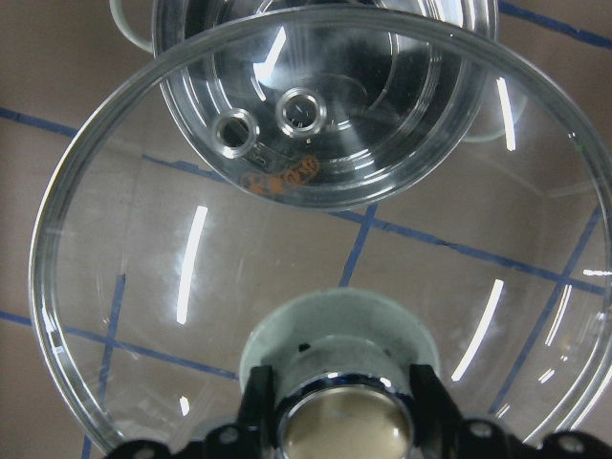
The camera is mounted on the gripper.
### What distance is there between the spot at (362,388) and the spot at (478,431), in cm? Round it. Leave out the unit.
3

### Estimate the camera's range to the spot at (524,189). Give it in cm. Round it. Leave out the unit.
47

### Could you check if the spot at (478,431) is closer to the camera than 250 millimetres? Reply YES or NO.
YES

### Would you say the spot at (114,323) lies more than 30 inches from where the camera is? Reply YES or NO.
NO

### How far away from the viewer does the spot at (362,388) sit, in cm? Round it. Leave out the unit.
13

